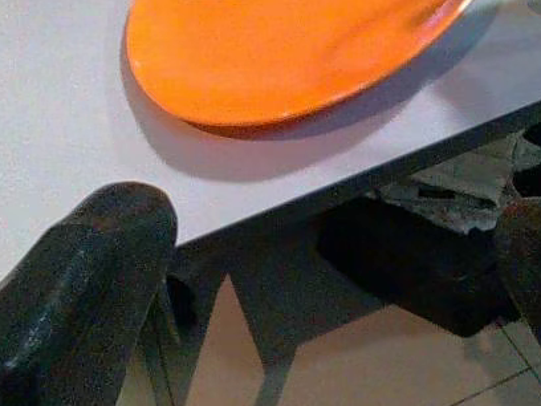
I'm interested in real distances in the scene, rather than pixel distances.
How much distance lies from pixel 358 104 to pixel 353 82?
2.2 centimetres

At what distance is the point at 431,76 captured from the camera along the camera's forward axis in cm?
27.9

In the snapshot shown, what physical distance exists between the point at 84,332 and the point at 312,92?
215mm

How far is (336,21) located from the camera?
30.4cm

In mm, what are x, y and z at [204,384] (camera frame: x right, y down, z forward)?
(-104, 288, 892)

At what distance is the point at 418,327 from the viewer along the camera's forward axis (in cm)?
88.3

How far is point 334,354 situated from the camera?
88.1cm

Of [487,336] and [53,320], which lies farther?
[487,336]

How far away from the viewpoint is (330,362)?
87.5cm

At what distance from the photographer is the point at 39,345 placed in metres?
0.06

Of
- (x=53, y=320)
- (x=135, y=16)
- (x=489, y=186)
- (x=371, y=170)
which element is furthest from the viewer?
(x=489, y=186)

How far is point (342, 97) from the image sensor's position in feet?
0.82

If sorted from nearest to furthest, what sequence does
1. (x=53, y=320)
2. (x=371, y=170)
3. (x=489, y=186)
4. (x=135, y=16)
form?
(x=53, y=320)
(x=371, y=170)
(x=135, y=16)
(x=489, y=186)

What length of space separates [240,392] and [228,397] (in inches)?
0.79

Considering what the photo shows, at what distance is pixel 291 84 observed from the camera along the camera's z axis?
28.1 cm

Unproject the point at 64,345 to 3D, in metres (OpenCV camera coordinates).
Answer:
(-0.024, 0.016, 0.064)

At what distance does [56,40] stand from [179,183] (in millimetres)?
176

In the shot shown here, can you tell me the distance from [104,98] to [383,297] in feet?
2.28

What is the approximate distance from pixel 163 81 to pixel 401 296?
27.02 inches

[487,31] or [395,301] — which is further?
[395,301]

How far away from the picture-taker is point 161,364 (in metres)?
0.92

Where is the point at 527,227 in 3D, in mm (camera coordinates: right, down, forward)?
(44, 4, 91)
